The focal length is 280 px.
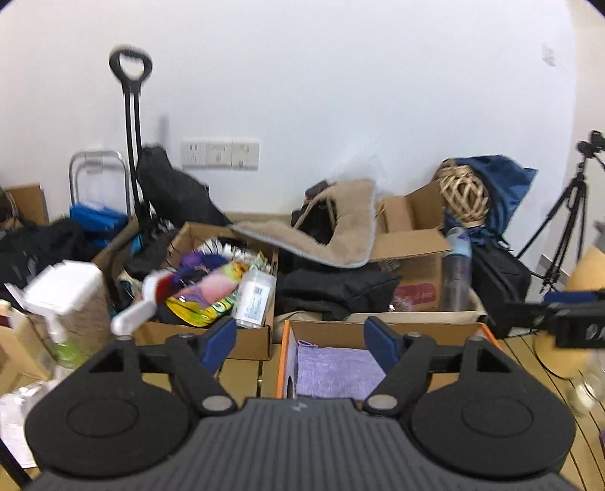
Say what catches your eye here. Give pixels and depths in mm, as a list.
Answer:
- orange-edged box (285, 351): 331 mm
- purple cloth (334, 368): 353 mm

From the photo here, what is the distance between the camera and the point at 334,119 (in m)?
0.795

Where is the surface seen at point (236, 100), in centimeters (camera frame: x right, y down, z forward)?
(-19.5, -46.3, 75.8)

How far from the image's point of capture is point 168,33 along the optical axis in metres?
0.625

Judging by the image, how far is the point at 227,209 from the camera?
0.918 metres

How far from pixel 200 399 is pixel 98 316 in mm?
414

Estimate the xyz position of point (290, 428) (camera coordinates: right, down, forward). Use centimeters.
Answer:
(-0.2, 3.7, 5.1)

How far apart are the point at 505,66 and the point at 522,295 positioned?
2.749ft

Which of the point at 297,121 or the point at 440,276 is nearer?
the point at 440,276

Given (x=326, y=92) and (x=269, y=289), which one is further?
(x=326, y=92)

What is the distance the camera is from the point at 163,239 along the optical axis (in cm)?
58.5

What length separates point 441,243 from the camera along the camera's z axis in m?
0.507

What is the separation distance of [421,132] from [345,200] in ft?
1.414

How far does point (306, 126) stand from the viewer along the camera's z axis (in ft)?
2.642

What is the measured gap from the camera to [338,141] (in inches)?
32.58

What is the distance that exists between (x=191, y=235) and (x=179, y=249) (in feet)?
0.237

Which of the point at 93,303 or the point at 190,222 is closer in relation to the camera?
the point at 93,303

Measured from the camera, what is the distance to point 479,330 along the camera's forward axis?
1.270ft
